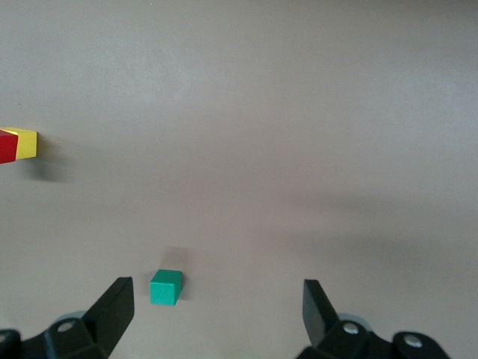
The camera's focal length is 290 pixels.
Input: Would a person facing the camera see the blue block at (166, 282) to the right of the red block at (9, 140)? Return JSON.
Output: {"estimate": "no"}
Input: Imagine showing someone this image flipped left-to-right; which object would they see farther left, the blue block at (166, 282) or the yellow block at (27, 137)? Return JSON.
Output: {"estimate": "the blue block"}
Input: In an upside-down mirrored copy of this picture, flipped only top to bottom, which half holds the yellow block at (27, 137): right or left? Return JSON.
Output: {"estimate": "left"}
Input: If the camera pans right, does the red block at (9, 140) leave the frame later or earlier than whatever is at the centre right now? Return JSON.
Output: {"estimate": "earlier"}
